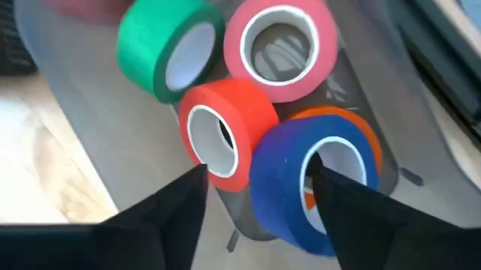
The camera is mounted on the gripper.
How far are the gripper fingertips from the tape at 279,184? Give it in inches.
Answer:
Something like 0.5 inches.
